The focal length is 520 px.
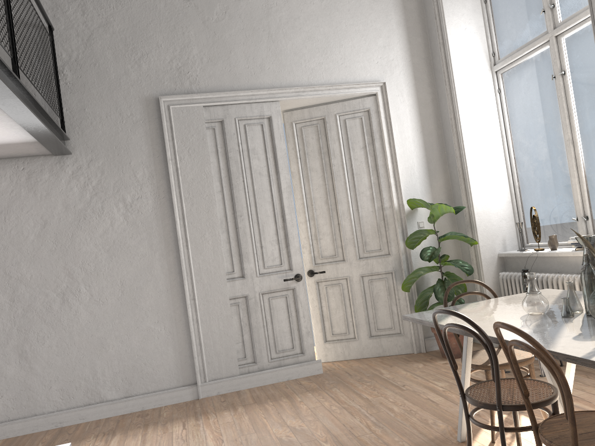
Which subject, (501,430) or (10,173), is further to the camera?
(10,173)

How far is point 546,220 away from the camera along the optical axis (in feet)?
16.6

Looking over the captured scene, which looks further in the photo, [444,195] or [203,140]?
[444,195]

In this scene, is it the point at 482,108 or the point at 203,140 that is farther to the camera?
the point at 482,108

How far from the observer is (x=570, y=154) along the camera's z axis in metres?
4.59

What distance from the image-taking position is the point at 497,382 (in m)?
2.37

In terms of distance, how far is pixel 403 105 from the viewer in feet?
18.5

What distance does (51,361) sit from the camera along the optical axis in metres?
4.65

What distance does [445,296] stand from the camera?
3.51 meters

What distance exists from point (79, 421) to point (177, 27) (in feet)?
12.6

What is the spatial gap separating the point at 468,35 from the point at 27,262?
4.92m

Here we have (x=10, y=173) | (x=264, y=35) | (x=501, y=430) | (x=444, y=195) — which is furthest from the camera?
(x=444, y=195)

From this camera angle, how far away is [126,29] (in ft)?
16.4

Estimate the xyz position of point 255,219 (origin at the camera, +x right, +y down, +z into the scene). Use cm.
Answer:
(-42, -8, 521)

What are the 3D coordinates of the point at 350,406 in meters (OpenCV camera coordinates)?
(0.42, 1.41, 4.07)

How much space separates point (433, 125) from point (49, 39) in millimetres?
3972

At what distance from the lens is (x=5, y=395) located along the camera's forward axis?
455 centimetres

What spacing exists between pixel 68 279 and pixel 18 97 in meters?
2.06

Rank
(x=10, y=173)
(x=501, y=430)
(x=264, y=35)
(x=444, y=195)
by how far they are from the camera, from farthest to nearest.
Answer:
(x=444, y=195) > (x=264, y=35) > (x=10, y=173) > (x=501, y=430)

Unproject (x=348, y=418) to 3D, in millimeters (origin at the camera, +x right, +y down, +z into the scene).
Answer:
(376, 1412, 3807)

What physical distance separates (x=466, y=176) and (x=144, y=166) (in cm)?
325

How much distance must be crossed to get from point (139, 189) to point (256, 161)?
118cm

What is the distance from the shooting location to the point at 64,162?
478 cm
